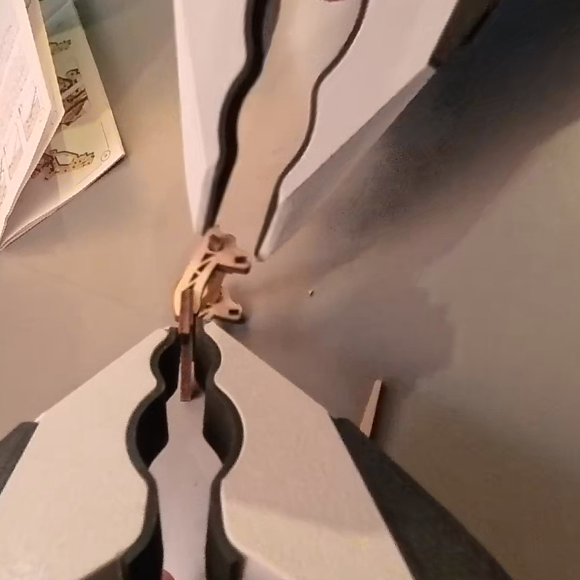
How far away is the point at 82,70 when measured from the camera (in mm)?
293

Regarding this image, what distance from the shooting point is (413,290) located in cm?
17.1

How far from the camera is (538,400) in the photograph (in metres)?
0.146

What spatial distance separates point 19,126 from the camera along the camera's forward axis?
0.788ft

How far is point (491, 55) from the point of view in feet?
0.674

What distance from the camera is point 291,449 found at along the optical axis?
8.6 cm

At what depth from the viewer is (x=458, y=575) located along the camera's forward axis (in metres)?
0.067

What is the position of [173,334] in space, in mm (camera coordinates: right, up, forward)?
(-31, -12, 120)

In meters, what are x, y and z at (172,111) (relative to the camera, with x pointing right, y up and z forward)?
(-0.062, 0.085, 0.251)

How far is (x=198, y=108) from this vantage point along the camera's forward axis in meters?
0.143

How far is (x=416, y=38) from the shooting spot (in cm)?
13.4
